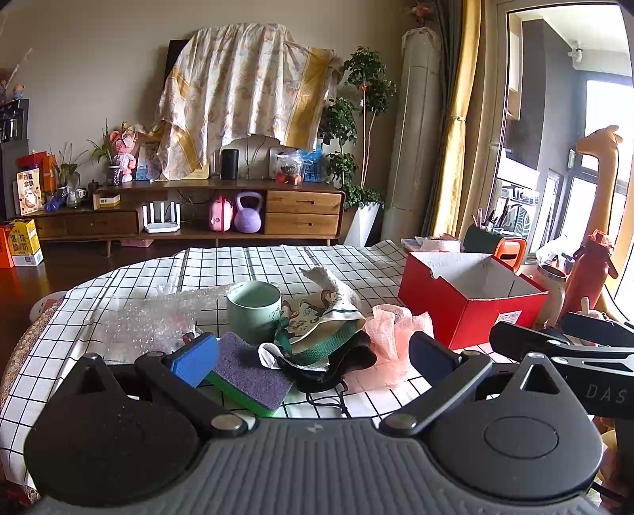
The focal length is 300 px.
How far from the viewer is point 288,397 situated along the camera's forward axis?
35.7 cm

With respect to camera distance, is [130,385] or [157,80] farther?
[157,80]

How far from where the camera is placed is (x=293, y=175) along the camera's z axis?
190.6cm

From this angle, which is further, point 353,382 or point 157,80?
point 157,80

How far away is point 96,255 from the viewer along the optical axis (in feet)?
5.429

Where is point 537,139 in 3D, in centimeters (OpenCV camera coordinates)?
(196.2, -108.8, 187.6)

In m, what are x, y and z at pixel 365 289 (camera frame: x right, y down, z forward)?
(0.114, 0.059, 0.657)

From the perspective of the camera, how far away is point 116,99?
150.3 cm

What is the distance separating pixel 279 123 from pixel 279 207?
55.6cm

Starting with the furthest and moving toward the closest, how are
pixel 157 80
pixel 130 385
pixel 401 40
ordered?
pixel 401 40 → pixel 157 80 → pixel 130 385

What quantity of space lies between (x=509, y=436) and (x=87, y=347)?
1.707 feet

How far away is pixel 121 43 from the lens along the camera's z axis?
1.328 meters

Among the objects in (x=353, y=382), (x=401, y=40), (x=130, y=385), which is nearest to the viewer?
(x=130, y=385)

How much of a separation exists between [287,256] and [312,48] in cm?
173.9

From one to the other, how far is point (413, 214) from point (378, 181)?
0.371m

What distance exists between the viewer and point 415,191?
6.420 feet

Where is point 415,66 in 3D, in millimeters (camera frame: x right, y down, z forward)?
(704, -1360, 1635)

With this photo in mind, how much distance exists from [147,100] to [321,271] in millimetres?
1945

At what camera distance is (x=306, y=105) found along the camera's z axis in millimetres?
1846

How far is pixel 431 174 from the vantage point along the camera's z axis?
6.231 ft

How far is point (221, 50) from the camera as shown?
1.528 metres

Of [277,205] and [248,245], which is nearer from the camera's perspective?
[277,205]

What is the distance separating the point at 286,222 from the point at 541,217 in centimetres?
242.5
